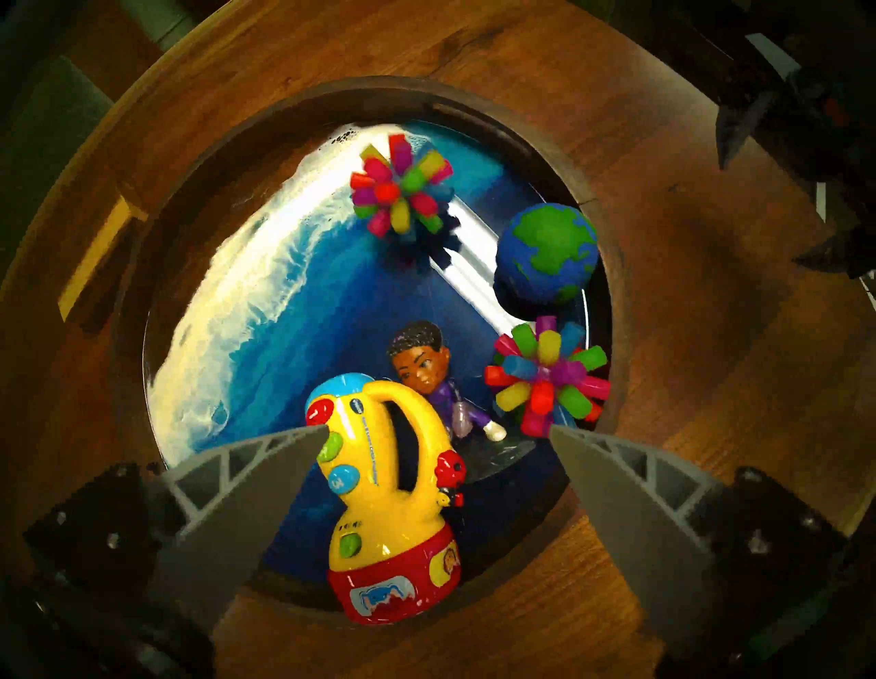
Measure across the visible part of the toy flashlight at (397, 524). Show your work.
Real span: about 13.0 cm
Opposite edges: (377, 380), (410, 616)
Span in pixels = sqrt((410 - 377)^2 + (616 - 380)^2) = 238 px
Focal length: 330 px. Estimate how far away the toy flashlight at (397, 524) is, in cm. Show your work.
Distance from the camera = focal length * real span / span in pixels = 330 * 13.0 / 238 = 18.0 cm
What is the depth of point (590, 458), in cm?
8.6
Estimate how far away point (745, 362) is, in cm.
22.8
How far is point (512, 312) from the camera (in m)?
0.25
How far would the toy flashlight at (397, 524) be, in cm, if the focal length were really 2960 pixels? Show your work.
Distance from the camera = focal length * real span / span in pixels = 2960 * 13.0 / 238 = 161.7 cm
